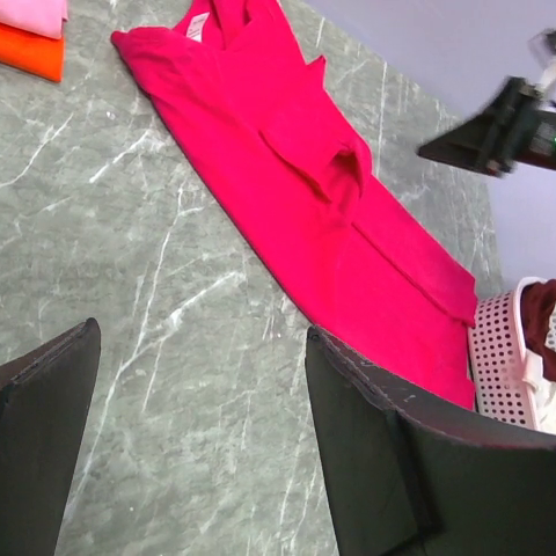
> Without moving the gripper, would the white label @ column 194, row 34 need to be moved left to get in line with it?
a. Yes
b. No
b.
> I need the crimson fabric @ column 250, row 115 lined up with the gripper without moving the gripper. Should I move it left or right, as it appears in the image?
a. right
b. left
b.
> Does a 17 cm forward stroke of the gripper carry the fingertips past the white label @ column 194, row 34?
a. No
b. Yes
a.
